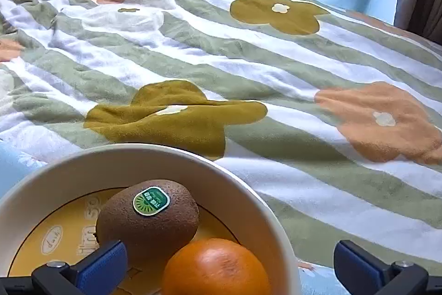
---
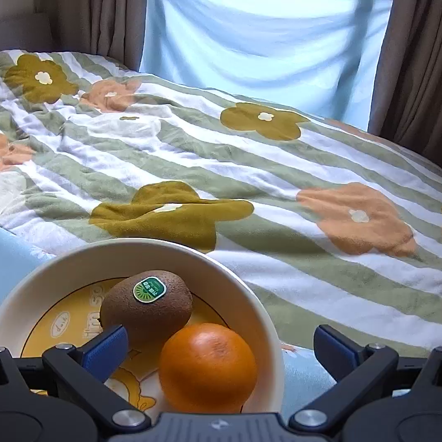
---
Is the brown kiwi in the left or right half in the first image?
Left
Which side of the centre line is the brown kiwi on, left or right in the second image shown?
Left
